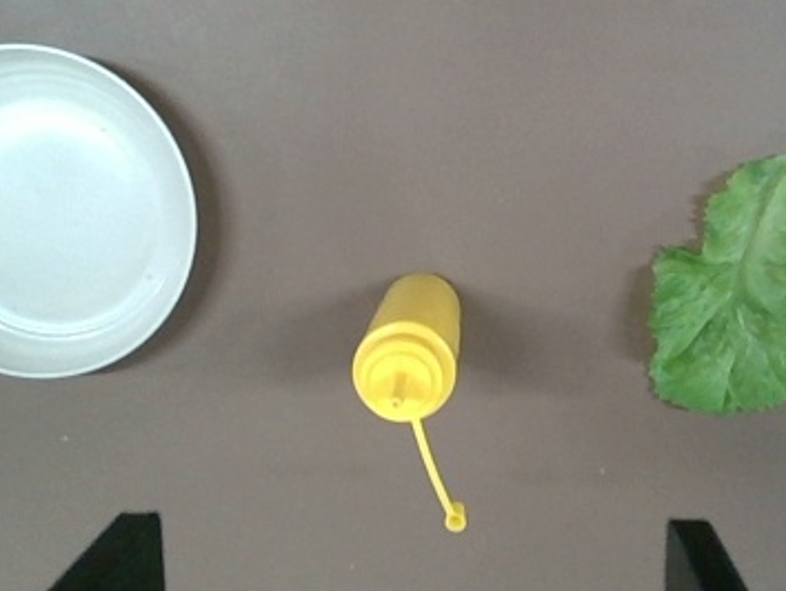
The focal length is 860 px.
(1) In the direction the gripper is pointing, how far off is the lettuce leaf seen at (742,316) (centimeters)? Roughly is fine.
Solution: 35 centimeters in the pointing direction.
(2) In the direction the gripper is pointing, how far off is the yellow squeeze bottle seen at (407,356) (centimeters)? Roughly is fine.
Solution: 22 centimeters in the pointing direction.
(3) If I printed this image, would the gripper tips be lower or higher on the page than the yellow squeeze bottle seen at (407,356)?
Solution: The gripper tips are lower in the image.
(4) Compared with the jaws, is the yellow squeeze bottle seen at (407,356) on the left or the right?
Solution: Left, judging by the image.
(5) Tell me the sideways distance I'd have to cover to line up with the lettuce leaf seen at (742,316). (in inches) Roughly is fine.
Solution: From here, 7 inches to the right.
